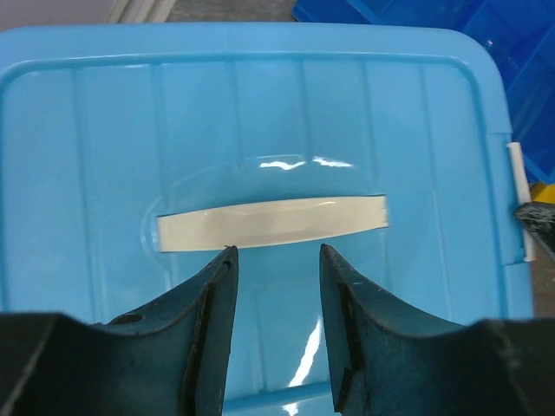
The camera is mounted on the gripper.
how wide would u say the pale handle is
Answer:
2.5cm
What is the length of the pale handle at its widest or tallest, whichever is longer?
Answer:
14.0cm
What's the depth of the pale handle in this frame?
Answer:
19.5cm
What is the distance between the pale handle located at (270, 222) and the blue lid located at (86, 130), measured point to point?
Answer:
11.4cm
